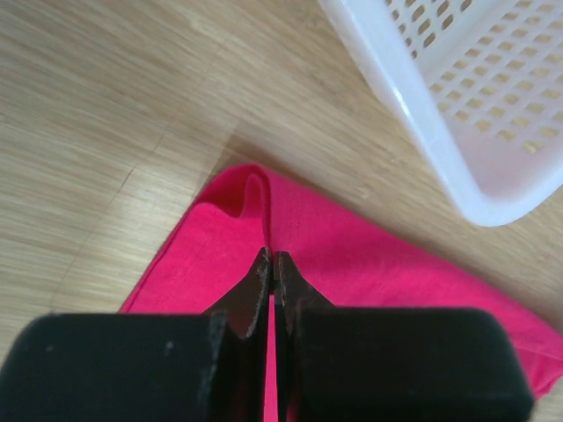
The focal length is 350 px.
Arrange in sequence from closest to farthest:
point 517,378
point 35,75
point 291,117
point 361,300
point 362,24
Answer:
point 517,378 → point 362,24 → point 35,75 → point 291,117 → point 361,300

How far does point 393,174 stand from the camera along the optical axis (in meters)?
0.261

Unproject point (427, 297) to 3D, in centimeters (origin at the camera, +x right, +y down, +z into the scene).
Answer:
(13.7, 8.0, 32.3)

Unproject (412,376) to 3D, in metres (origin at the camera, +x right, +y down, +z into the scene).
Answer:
(0.011, 0.014, 0.030)

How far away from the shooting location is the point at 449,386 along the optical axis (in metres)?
0.030

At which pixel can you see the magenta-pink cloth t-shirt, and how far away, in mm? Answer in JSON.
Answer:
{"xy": [369, 264], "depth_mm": 281}

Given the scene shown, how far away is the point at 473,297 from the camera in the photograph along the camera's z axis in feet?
1.141

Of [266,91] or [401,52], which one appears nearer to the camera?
[401,52]

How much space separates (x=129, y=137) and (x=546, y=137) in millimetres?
212

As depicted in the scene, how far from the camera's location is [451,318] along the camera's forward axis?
0.111 feet

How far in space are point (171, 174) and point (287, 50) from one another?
3.83 inches

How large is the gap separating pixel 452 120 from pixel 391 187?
3.06 inches

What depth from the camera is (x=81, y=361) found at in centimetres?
3.1

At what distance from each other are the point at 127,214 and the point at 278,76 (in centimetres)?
11.9

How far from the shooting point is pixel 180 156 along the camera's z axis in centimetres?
19.9

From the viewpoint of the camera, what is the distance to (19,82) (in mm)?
159

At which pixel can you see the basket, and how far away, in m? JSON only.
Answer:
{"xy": [440, 132], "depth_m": 0.123}

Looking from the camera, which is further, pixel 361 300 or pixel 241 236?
pixel 361 300

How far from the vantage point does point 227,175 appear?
0.211m
